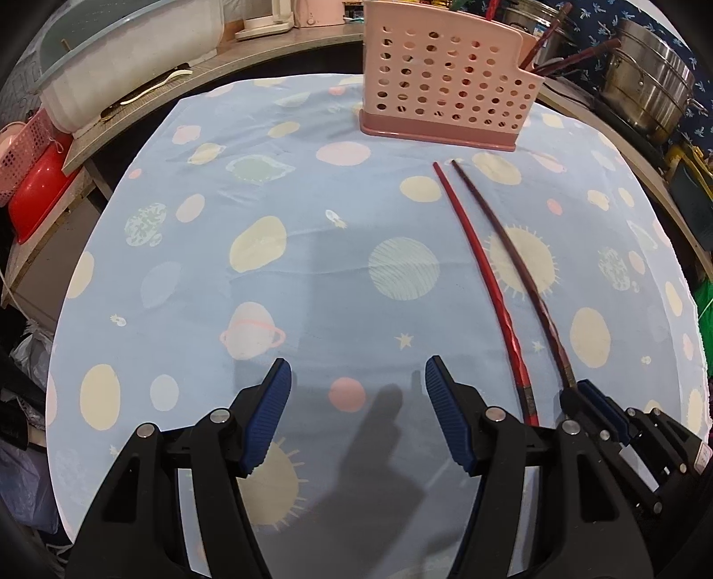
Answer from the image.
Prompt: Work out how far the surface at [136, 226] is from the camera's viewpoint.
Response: around 19.3 cm

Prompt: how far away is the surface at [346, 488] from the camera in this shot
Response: around 11.4 cm

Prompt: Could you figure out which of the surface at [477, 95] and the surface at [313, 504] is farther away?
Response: the surface at [477, 95]

